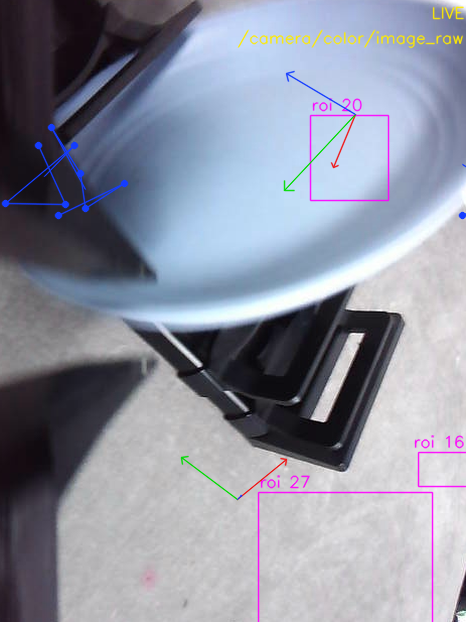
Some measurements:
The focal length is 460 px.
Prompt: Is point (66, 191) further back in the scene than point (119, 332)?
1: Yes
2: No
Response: 2

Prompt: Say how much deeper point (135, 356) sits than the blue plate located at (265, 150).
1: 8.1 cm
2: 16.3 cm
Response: 1

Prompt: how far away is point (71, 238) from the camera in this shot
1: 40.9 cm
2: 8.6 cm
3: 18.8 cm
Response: 2

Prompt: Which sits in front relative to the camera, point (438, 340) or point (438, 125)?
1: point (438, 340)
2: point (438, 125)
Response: 2

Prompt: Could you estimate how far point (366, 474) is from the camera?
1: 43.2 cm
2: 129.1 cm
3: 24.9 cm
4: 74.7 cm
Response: 1

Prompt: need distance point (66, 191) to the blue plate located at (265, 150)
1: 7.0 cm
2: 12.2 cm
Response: 2

